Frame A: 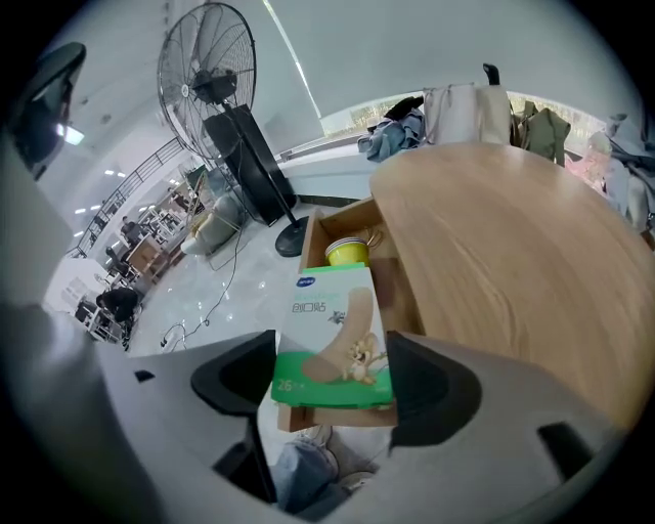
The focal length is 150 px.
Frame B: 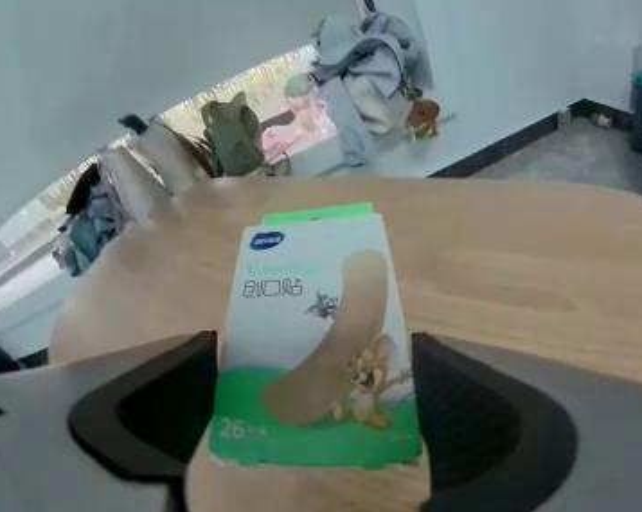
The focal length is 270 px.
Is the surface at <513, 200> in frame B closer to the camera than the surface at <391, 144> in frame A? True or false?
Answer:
True.
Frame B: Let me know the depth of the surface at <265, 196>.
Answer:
45.6 centimetres.
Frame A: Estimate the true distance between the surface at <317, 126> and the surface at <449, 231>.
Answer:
124.9 centimetres.
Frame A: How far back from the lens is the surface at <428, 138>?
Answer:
46.6 centimetres.
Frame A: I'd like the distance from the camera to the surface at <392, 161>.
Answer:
31.9 centimetres.
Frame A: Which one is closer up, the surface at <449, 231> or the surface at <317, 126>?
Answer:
The surface at <449, 231>.
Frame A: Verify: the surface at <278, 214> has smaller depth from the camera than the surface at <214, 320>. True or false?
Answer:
False.
